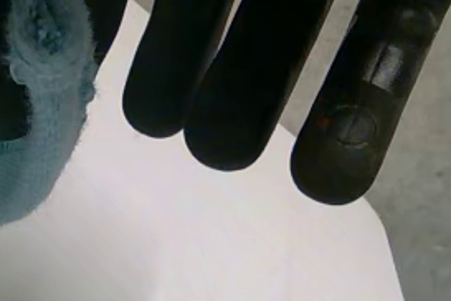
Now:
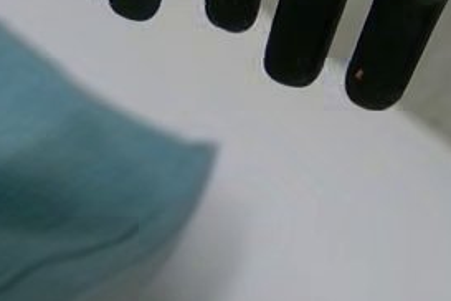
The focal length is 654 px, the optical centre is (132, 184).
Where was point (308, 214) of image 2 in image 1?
[197, 198]
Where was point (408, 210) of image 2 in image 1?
[284, 209]
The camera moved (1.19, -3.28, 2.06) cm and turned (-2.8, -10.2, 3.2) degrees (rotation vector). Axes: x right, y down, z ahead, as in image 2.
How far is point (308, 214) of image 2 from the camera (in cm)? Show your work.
Match in image 1: (197, 198)
Lens distortion: small
Without the rotation = (197, 198) rotated by (2.8, 10.2, -3.2) degrees = (318, 159)
Parallax in y = 159 - 214 = -55 px
Pixels from centre = 159 - 184 = -25 px
Depth = (focal length · move down - pixels from centre · move ahead) / parallax = (654 · (-3.28) - (-25) · 2.06) / (-55) = (-2145.12 - (-51.5)) / (-55) = -2093.62 / (-55) = 38.1 cm
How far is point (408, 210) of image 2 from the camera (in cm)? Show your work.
Match in image 1: (284, 209)
Lens distortion: small
Without the rotation = (284, 209) rotated by (2.8, 10.2, -3.2) degrees = (414, 165)
Parallax in y = 165 - 210 = -45 px
Pixels from centre = 165 - 184 = -19 px
Depth = (focal length · move down - pixels from centre · move ahead) / parallax = (654 · (-3.28) - (-19) · 2.06) / (-45) = (-2145.12 - (-39.14)) / (-45) = -2105.98 / (-45) = 46.8 cm
